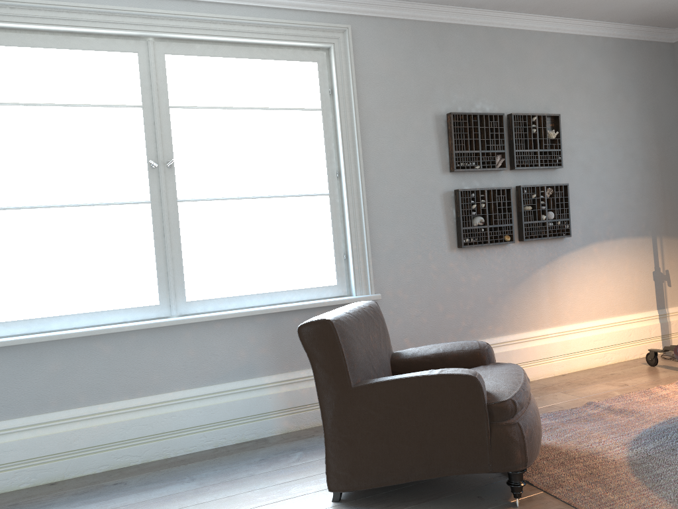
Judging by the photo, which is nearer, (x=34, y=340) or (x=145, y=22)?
(x=34, y=340)

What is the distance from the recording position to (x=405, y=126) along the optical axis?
4061 millimetres

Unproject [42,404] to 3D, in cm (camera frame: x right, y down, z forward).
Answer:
(-157, 82, 311)

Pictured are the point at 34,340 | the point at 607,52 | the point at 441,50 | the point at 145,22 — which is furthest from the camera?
the point at 607,52

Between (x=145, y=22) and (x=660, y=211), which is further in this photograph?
(x=660, y=211)

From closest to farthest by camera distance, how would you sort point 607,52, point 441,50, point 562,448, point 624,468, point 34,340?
1. point 624,468
2. point 562,448
3. point 34,340
4. point 441,50
5. point 607,52

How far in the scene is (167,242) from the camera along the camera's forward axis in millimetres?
3427

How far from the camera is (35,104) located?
3.19m

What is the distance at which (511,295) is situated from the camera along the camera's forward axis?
4358 mm

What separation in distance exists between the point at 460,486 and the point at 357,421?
57 cm

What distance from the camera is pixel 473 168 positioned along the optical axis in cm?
423

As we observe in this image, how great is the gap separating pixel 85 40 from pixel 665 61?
15.3 feet

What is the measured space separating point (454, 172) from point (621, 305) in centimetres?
188

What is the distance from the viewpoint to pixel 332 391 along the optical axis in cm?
247

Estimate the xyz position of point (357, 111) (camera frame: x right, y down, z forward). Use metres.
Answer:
(0.12, -0.92, 3.88)

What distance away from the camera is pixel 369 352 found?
2.71 meters

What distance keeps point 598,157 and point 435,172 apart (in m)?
1.57

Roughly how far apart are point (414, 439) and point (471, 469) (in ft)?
0.80

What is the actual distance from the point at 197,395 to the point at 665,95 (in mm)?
4582

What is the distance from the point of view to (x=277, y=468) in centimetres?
299

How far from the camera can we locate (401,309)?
3.99 meters

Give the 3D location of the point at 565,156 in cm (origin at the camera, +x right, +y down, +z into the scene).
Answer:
(179, -74, 462)

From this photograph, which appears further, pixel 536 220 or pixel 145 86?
pixel 536 220
